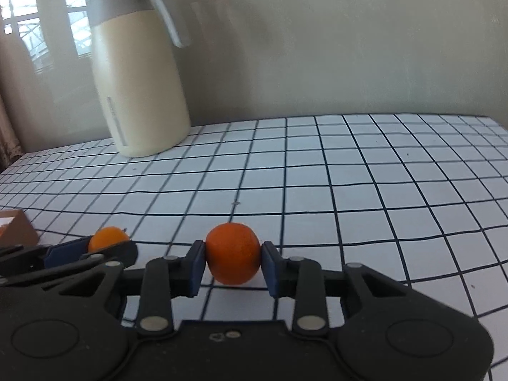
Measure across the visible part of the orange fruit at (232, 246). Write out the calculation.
Real size ≈ 3.4 cm
Endpoints: (231, 222), (234, 284)
Apparent size = √((234 − 231)² + (284 − 222)²) = 62 px
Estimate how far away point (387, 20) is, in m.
0.327
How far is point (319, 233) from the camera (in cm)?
20.8
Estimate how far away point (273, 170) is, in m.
0.301
